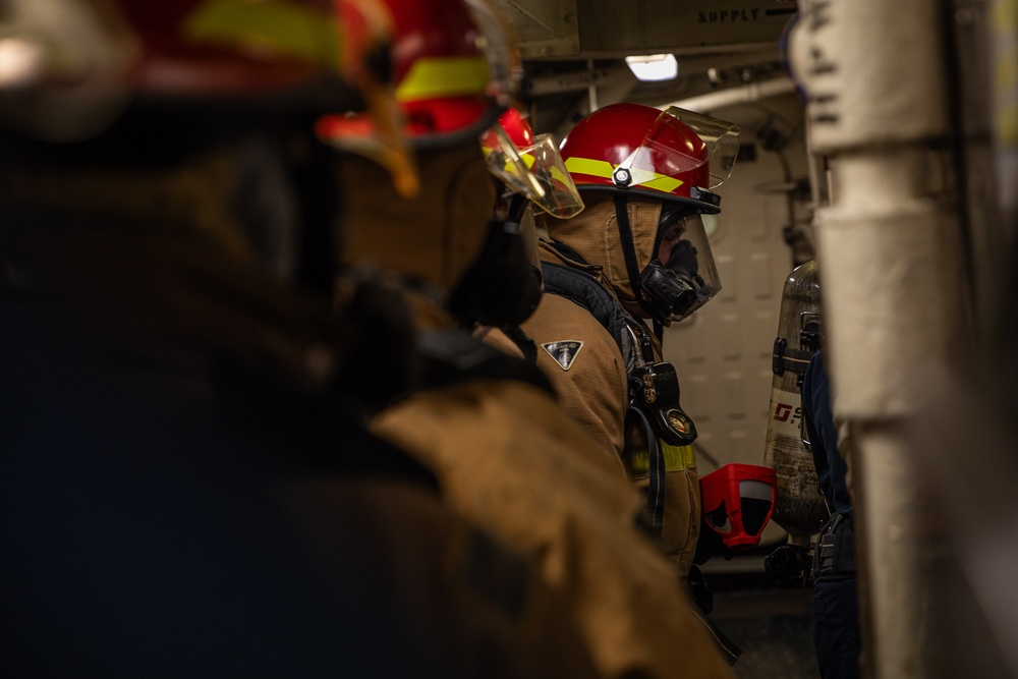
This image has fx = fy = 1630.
Tell me the distance from the viewpoint to the helmet face shield at [680, 154]. (Unit: m) Tell me briefly.
It's about 3.09 m away.
will need to grip the scba face mask at [679, 268], how wide is it
(Unit: m) Tell me briefly.
Roughly 0.14 m.
Longest side of the scba air cylinder at [788, 406] — how long? (Unit: m) Tell me briefly.
It measures roughly 0.51 m.
Could you tell me how far apart the firefighter at [633, 294] and the scba face mask at [679, 268] really are? (Unit: m) Tell me briefly.
Looks like 0.10 m.
I wonder which is bigger, the red firefighting helmet at [653, 153] or the scba face mask at [679, 268]. Tell me briefly.
The red firefighting helmet is the bigger object.
